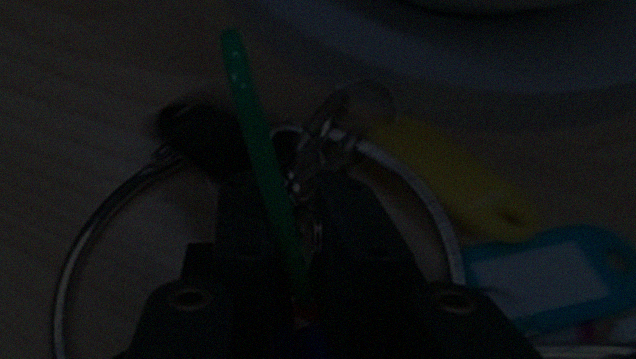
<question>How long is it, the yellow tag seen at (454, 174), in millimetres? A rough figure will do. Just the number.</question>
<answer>47</answer>
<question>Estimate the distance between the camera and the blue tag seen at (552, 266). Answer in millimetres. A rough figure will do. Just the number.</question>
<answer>119</answer>
